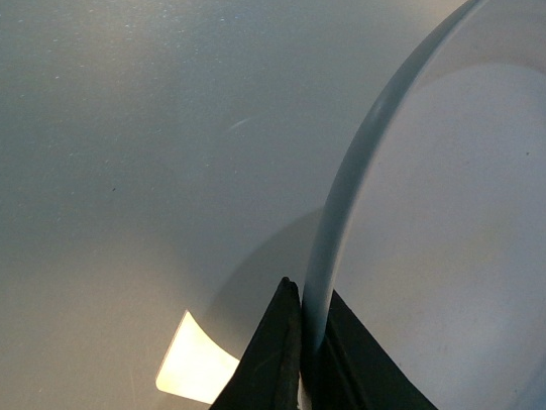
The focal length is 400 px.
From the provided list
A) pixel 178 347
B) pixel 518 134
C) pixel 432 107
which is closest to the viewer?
pixel 432 107

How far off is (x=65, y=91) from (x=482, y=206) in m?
0.165

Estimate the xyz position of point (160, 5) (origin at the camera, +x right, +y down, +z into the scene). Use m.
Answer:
(-0.049, -0.087, 0.175)

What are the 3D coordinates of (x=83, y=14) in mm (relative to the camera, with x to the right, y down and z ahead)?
(-78, -78, 163)

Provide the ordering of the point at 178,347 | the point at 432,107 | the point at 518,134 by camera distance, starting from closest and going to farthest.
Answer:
the point at 432,107
the point at 518,134
the point at 178,347

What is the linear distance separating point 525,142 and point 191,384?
164 mm

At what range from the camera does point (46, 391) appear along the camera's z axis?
152 millimetres

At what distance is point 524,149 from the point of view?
149 mm

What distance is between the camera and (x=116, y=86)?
16.7 cm

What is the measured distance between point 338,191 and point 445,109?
0.063 metres

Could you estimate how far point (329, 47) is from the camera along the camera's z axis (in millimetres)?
206

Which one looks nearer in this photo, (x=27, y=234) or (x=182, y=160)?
(x=27, y=234)

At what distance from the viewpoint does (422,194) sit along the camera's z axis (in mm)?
126

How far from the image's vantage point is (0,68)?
0.151m

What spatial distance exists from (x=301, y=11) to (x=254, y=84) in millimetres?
47

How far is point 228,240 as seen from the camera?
0.181 metres

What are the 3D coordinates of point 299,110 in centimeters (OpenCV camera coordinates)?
(1.3, -4.6, 19.7)

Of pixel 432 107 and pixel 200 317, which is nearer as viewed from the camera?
pixel 432 107

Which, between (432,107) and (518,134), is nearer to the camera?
(432,107)

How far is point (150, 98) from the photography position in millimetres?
172

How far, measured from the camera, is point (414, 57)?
0.087 metres

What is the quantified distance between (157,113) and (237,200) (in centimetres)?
5.1
